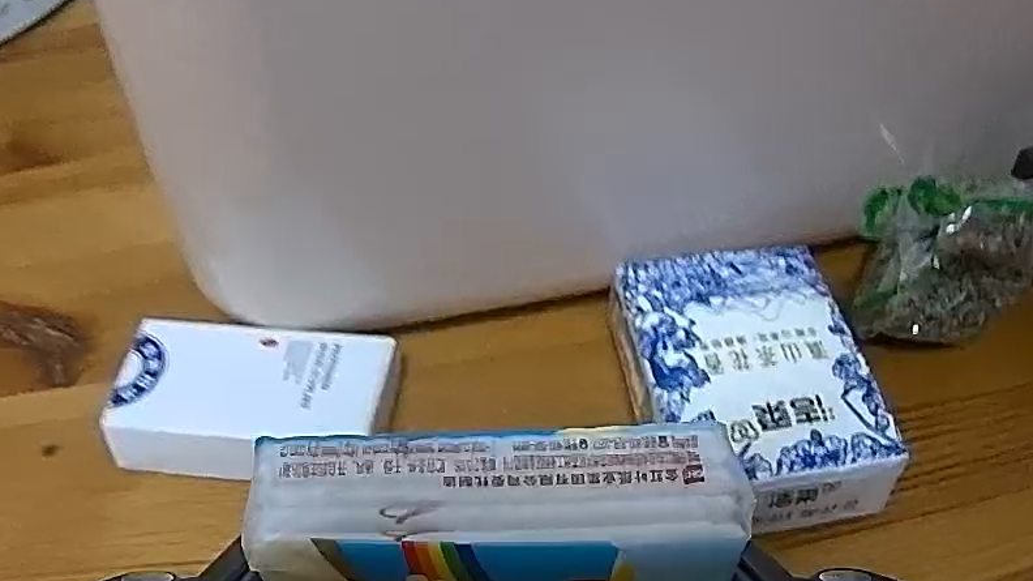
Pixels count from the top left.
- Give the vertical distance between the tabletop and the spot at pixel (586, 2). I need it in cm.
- Its height is 8.9 cm.
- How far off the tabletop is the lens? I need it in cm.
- It's 16.9 cm up.
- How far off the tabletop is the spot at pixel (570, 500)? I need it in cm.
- It's 7.1 cm up.
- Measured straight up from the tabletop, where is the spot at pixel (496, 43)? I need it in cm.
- It's 8.3 cm up.
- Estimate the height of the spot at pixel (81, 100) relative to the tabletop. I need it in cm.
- Its height is 0.0 cm.
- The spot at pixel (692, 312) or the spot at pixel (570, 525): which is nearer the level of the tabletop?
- It's the spot at pixel (692, 312).
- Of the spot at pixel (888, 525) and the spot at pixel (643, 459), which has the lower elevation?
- It's the spot at pixel (888, 525).
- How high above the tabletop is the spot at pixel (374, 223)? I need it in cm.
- Its height is 4.3 cm.
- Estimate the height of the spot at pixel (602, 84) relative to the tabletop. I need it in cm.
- It's 7.1 cm up.
